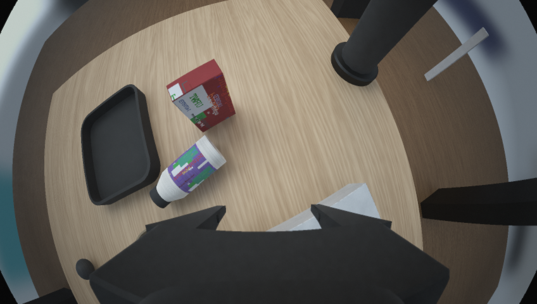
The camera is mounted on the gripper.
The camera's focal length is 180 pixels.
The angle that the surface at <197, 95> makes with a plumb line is 0°.
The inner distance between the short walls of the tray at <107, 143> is 160 mm.
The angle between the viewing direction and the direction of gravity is 11°.
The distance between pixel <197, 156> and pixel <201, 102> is 62 mm.
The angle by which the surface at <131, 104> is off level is 0°.
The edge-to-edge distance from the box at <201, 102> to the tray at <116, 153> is 76 mm.
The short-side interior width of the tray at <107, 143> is 144 mm.
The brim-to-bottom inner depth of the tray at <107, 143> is 24 mm.
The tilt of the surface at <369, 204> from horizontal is 0°.
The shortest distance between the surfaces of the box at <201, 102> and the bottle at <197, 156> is 15 mm.
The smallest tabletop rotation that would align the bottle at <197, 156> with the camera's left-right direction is 40°.
